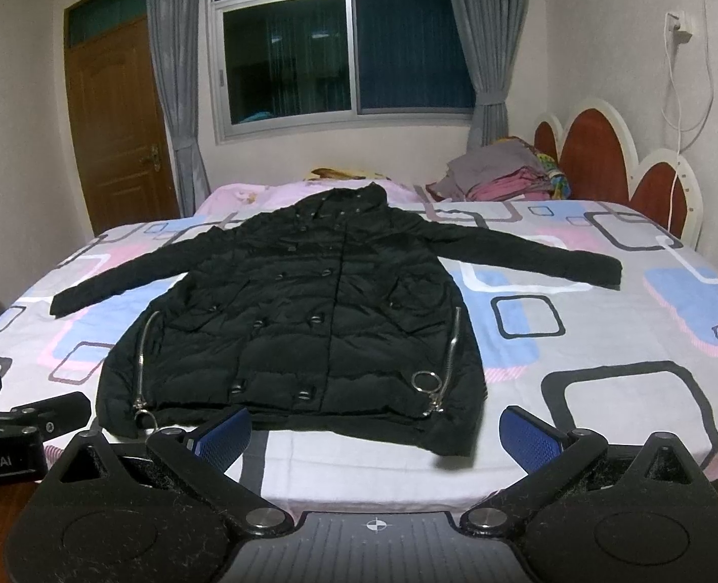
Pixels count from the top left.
**Question:** Tell me how far into the scene pixel (x=248, y=171) sits, measured from the camera.
**Answer:** 227.6 centimetres

**Question:** If you measured from the camera, would pixel (x=501, y=311) or pixel (x=409, y=528) be closer?
**Answer:** pixel (x=409, y=528)

**Question:** How far apart are pixel (x=411, y=262) and pixel (x=501, y=311) in real space, point to point?
**Answer:** 19.1 centimetres

**Question:** For this image, determine the depth of pixel (x=411, y=262).
**Answer:** 67.2 centimetres

**Question:** Give the depth of pixel (x=486, y=316) relative to the camera.
**Answer:** 54.7 centimetres

